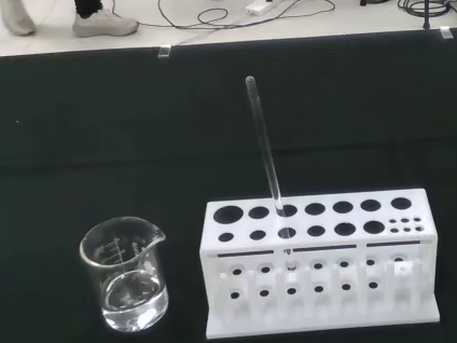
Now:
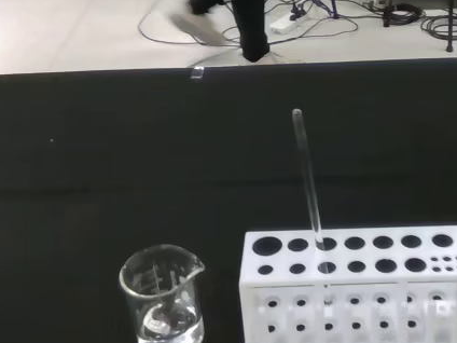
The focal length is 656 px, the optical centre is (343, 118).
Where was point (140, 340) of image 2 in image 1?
[104, 311]
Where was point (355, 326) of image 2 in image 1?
[317, 289]
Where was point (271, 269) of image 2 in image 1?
[231, 236]
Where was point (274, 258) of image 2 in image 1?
[235, 226]
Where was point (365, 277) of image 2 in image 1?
[324, 241]
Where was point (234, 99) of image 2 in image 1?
[201, 76]
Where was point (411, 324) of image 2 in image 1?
[372, 285]
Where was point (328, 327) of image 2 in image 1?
[291, 291]
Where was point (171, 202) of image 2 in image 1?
[137, 178]
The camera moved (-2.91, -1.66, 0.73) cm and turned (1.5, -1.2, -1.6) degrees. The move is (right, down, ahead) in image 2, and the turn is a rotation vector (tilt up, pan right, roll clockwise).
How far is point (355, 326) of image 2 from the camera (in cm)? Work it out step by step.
Match in image 1: (317, 289)
Lens distortion: small
Without the rotation = (317, 289) rotated by (-1.5, 1.2, 1.6) degrees = (326, 307)
Disparity in x = 326 - 355 = -29 px
Pixels from centre = 326 - 343 = -17 px
Depth = (focal length * move right - pixels from centre * move ahead) / disparity = (656 * (-2.91) - (-17) * 0.73) / (-29) = (-1908.96 - (-12.41)) / (-29) = -1896.55 / (-29) = 65.4 cm
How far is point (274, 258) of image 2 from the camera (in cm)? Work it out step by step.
Match in image 1: (235, 226)
Lens distortion: small
Without the rotation = (235, 226) rotated by (-1.5, 1.2, 1.6) degrees = (245, 240)
Disparity in x = 245 - 274 = -29 px
Pixels from centre = 245 - 343 = -98 px
Depth = (focal length * move right - pixels from centre * move ahead) / disparity = (656 * (-2.91) - (-98) * 0.73) / (-29) = (-1908.96 - (-71.54)) / (-29) = -1837.42 / (-29) = 63.4 cm
